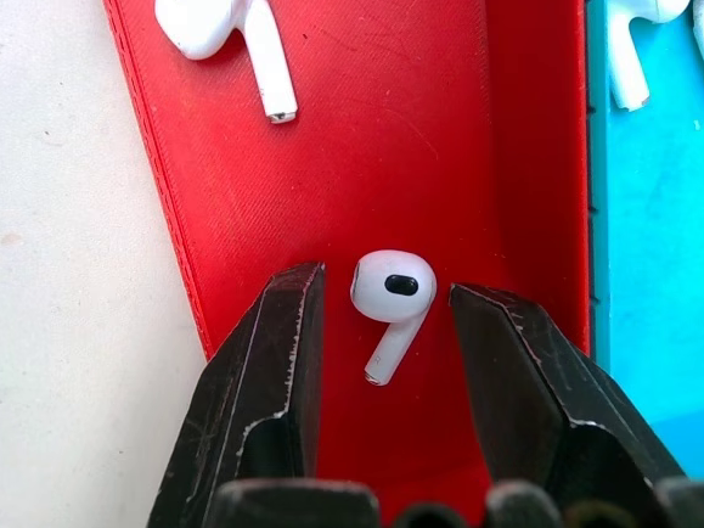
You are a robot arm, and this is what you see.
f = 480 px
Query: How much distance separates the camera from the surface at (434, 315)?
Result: ~4.3 in.
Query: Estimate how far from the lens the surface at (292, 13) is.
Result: ~3.6 in.
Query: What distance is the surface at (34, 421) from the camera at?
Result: ~4.2 in.
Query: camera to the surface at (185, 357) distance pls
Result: ~4.2 in.
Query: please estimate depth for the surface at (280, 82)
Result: ~3.5 in.
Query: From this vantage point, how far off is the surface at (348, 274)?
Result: ~4.1 in.
